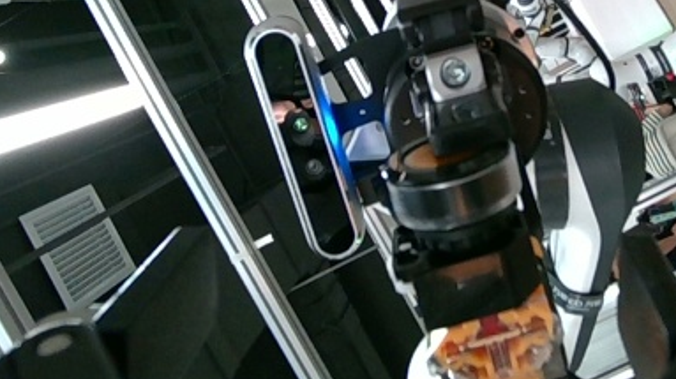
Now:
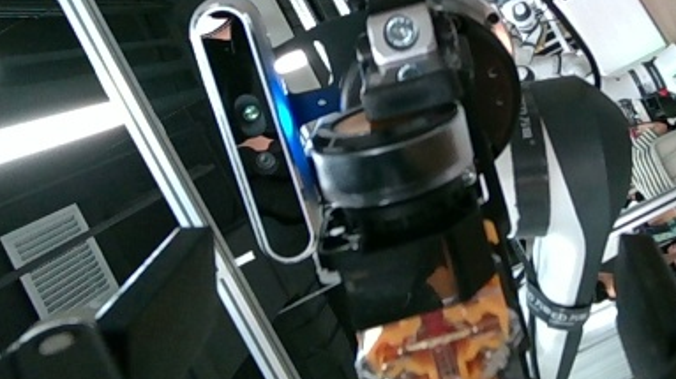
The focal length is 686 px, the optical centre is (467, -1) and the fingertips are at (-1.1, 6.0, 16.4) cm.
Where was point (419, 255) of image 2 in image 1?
[479, 270]
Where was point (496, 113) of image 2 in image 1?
[526, 127]
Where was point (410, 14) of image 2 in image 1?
[462, 57]
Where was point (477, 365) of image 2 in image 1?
[526, 359]
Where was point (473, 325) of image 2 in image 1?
[523, 326]
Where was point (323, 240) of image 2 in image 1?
[396, 256]
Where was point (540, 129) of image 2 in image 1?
[560, 131]
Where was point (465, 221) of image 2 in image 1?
[516, 240]
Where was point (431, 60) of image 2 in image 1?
[482, 98]
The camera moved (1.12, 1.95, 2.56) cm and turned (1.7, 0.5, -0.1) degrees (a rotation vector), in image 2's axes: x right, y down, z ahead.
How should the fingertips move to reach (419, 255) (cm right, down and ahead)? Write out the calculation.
Same point in image 1: (479, 270)
Lens distortion: small
With the camera's turn undone = (479, 270) rotated by (-1.7, -0.5, 0.1) degrees = (473, 294)
Disparity in x = 473 - 419 = 54 px
Pixels from centre = 473 - 467 = 6 px
Depth = (focal length * move right - pixels from centre * move ahead) / disparity = (686 * 1.12 - 6 * 2.56) / 54 = (768.32 - 15.36) / 54 = 752.96 / 54 = 13.9 cm
Right of the camera = (x - centre x) * depth / focal length = (419 - 467) * 13.9 / 686 = -1.0 cm
Down from the camera = (y - centre y) * depth / focal length = (255 - (-1)) * 13.9 / 686 = 5.2 cm
From the fingertips = (right, down, depth) - fingertips = (-1.0, 5.2, 13.9) - (-1.1, 6.0, 16.4) = (0.1, -0.8, -2.5) cm
Between the fingers? maybe
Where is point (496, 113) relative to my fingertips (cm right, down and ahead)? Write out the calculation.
Same point in image 1: (526, 127)
Lens distortion: small
With the camera's turn undone = (526, 127) rotated by (-1.7, -0.5, 0.1) degrees = (520, 148)
Disparity in y = 148 - 113 = 35 px
Pixels from centre = 148 - (-1) = 149 px
Depth = (focal length * move down - pixels from centre * move ahead) / disparity = (686 * 1.95 - 149 * 2.56) / 35 = (1337.7 - 381.44) / 35 = 956.26 / 35 = 27.3 cm
Right of the camera = (x - centre x) * depth / focal length = (496 - 467) * 27.3 / 686 = 1.2 cm
Down from the camera = (y - centre y) * depth / focal length = (113 - (-1)) * 27.3 / 686 = 4.5 cm
From the fingertips = (right, down, depth) - fingertips = (1.2, 4.5, 27.3) - (-1.1, 6.0, 16.4) = (2.3, -1.5, 10.9) cm
Between the fingers? no
